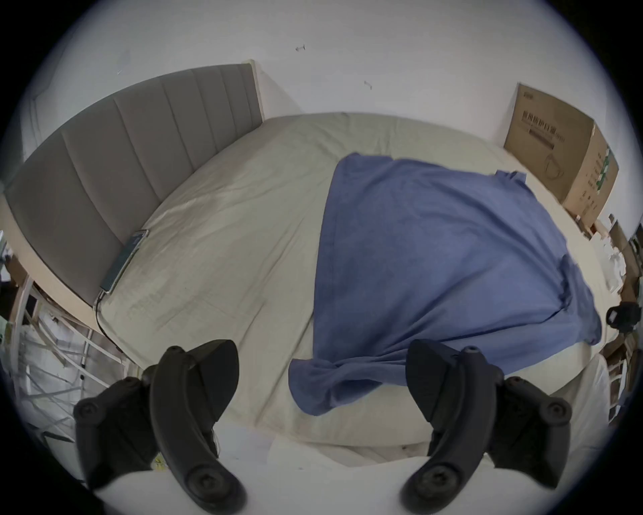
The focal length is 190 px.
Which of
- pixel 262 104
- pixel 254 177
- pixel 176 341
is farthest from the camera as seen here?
pixel 262 104

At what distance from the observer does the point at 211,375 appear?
0.209ft

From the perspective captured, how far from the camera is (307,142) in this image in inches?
19.28

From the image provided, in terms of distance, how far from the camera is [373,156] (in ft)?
1.28

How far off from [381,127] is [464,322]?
0.71 metres

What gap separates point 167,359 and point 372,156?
1.568 ft

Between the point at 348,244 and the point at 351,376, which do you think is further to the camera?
the point at 348,244

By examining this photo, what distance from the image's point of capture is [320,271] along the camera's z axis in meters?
0.22

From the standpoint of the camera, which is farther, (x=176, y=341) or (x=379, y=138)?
(x=379, y=138)

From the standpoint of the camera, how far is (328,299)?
7.60 inches

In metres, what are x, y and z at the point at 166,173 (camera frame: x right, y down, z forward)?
(-0.426, -0.232, 0.375)

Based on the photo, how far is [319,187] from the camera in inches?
12.83

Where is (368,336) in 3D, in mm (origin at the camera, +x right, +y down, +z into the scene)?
(43, 72, 164)

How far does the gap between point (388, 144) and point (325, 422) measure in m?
0.61

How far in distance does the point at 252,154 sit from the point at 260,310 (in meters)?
0.47

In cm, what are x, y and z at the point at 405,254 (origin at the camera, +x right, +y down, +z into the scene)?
(10.3, -0.5, 22.1)

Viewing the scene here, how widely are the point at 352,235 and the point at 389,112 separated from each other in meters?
0.98

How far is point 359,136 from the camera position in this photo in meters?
0.51

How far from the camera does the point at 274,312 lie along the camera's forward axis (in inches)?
7.46

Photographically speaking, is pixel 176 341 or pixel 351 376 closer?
pixel 351 376

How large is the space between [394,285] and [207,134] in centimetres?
72.1

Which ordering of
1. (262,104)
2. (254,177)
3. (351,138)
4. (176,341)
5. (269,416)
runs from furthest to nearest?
1. (262,104)
2. (351,138)
3. (254,177)
4. (176,341)
5. (269,416)

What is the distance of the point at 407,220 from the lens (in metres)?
0.26
